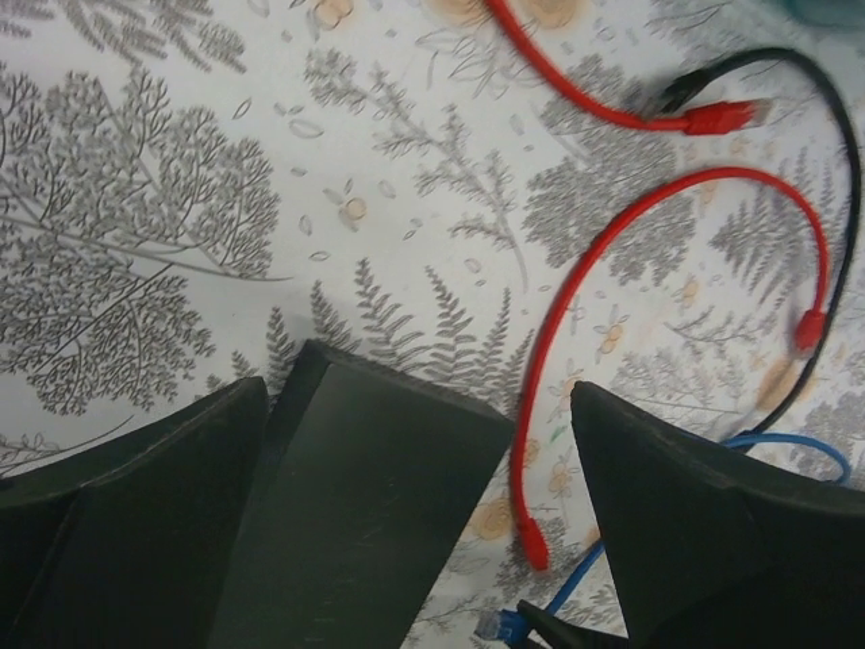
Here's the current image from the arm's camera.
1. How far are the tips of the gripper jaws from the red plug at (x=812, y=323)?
35.4cm
